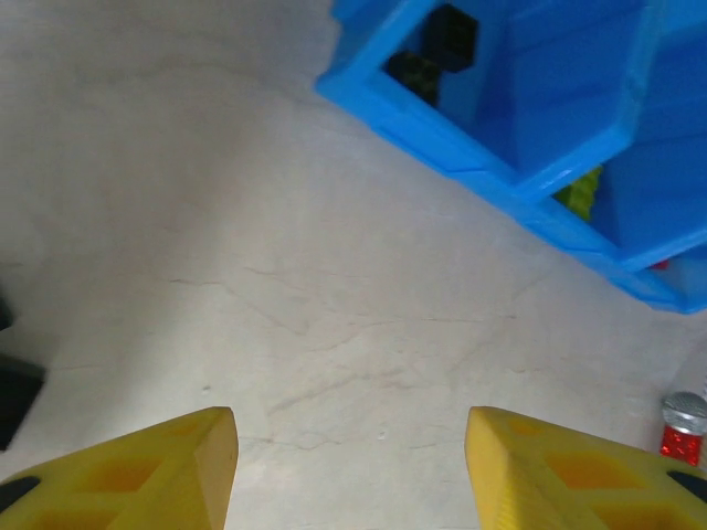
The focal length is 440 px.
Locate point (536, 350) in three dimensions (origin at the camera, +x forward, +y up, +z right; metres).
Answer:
(0.405, -0.079, 0.178)

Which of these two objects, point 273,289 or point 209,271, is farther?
point 273,289

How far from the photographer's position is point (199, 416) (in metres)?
0.08

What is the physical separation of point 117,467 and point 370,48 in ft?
0.63

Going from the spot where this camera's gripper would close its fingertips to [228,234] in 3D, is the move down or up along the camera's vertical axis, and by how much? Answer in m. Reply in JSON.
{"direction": "up", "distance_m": 0.053}

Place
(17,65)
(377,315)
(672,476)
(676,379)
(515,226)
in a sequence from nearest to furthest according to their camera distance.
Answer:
(672,476), (17,65), (377,315), (515,226), (676,379)

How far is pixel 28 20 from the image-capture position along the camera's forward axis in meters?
0.19

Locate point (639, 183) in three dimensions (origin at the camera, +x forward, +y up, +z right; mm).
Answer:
(372, 72, 253)

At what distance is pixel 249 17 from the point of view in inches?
9.42

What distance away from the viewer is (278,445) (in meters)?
0.27

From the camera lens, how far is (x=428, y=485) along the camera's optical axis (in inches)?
13.43

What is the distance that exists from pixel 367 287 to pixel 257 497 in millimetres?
148

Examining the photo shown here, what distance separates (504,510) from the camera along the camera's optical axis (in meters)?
0.07

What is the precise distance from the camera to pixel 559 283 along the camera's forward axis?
0.42m

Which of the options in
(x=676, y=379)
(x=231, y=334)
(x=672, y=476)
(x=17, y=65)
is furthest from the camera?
(x=676, y=379)

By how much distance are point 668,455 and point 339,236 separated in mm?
551

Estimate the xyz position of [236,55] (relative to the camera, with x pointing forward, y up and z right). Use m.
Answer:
(0.237, 0.116, -0.061)

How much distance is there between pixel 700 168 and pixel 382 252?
0.27 m

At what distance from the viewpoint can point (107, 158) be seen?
20.8 cm

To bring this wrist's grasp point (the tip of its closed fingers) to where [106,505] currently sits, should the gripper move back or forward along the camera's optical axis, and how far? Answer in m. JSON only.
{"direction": "back", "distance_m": 0.036}

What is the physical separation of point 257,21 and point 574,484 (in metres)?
0.26

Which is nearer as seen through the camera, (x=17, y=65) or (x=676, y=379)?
(x=17, y=65)

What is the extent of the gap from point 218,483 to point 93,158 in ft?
0.60

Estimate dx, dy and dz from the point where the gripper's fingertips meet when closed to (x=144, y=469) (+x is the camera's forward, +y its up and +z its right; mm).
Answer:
(-23, 2, -34)

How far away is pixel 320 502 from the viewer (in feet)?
0.95

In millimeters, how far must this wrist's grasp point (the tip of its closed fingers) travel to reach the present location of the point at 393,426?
242

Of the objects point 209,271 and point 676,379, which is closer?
point 209,271
